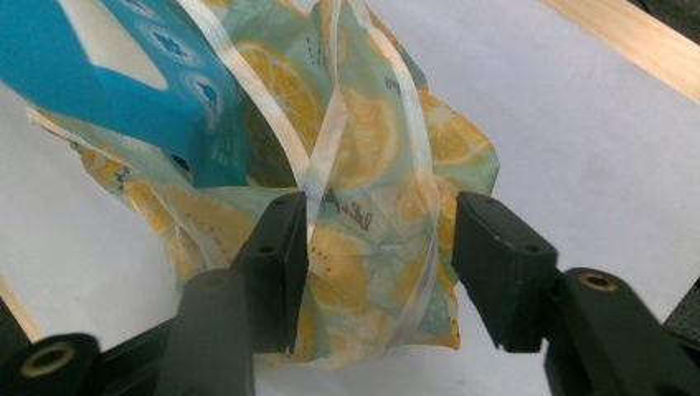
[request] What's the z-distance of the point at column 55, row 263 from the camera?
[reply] 300 millimeters
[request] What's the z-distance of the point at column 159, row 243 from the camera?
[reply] 297 millimeters
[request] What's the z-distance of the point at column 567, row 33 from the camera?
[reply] 313 millimeters
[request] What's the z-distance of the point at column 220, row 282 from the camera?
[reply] 66 millimeters
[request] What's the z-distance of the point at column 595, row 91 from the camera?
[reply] 298 millimeters
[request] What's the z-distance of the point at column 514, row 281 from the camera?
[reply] 70 millimeters
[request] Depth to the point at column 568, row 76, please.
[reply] 303 millimeters
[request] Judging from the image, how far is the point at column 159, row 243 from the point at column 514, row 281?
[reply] 297 millimeters
